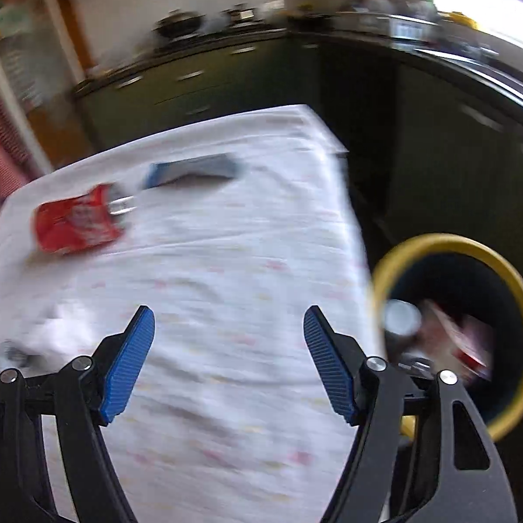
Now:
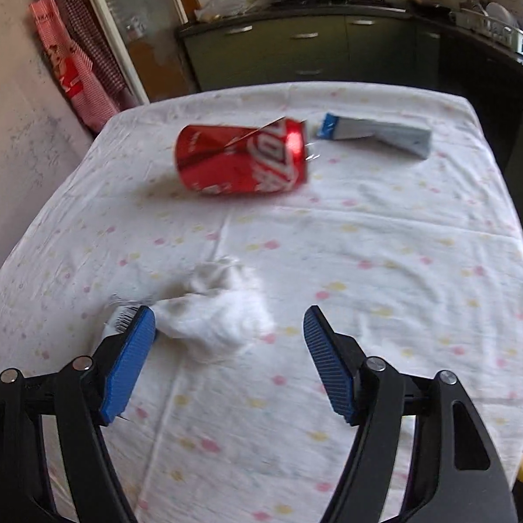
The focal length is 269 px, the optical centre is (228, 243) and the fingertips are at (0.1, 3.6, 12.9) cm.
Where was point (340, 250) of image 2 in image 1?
[143, 278]
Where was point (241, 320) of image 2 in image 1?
[64, 338]
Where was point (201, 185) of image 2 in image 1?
[54, 249]
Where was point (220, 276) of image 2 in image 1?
[52, 311]
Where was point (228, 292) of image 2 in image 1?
[55, 320]
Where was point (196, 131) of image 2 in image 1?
[46, 208]
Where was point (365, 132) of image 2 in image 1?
[182, 172]
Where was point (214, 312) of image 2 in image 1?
[43, 332]
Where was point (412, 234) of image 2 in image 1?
[204, 250]
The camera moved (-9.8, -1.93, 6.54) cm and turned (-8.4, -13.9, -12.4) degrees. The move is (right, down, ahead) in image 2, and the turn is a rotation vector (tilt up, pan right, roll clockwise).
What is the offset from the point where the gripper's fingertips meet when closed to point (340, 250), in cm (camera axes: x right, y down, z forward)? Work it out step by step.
Match in image 1: (143, 278)
Lens distortion: too large to triangulate
Depth ~ 17.7 cm
Right of the camera ~ 7.9 cm
Down from the camera ~ 0.5 cm
From the fingertips = (right, down, depth) - fingertips = (7.9, 0.5, 17.7) - (0.1, 3.6, 12.9) = (7.8, -3.1, 4.8) cm
Between the fingers? no
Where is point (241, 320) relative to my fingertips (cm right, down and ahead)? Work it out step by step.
Match in image 1: (64, 338)
Lens distortion: too large to triangulate
Depth ~ 13.7 cm
Right of the camera = (x - centre x) * depth / focal length = (241 - 228) * 13.7 / 269 = 0.7 cm
Down from the camera = (y - centre y) * depth / focal length = (320 - 243) * 13.7 / 269 = 3.9 cm
From the fingertips = (right, down, depth) - fingertips = (0.7, 3.9, 13.7) - (0.1, 3.6, 12.9) = (0.6, 0.3, 0.8) cm
Between the fingers? maybe
